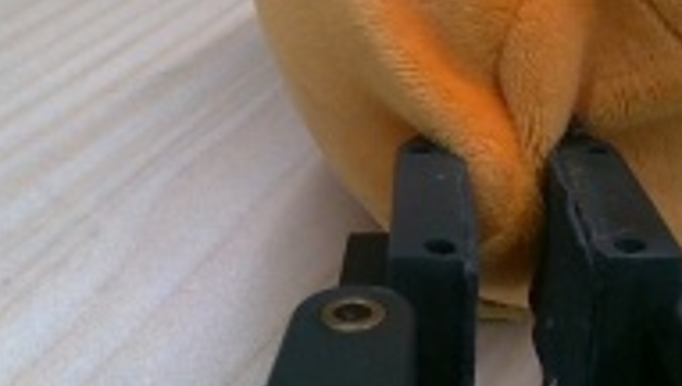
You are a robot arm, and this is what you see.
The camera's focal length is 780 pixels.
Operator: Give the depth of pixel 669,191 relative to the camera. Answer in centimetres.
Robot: Its depth is about 9.9 cm.
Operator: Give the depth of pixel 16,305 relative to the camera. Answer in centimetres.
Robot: Its depth is about 14.4 cm.
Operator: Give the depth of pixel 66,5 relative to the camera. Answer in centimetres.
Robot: Its depth is about 20.1 cm.
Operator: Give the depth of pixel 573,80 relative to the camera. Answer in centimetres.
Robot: Its depth is about 8.9 cm.
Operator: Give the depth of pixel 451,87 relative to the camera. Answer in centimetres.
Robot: Its depth is about 9.0 cm.
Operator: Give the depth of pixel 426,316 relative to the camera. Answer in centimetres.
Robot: Its depth is about 7.8 cm.
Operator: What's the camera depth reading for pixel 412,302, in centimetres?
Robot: Roughly 7.8 cm from the viewpoint.
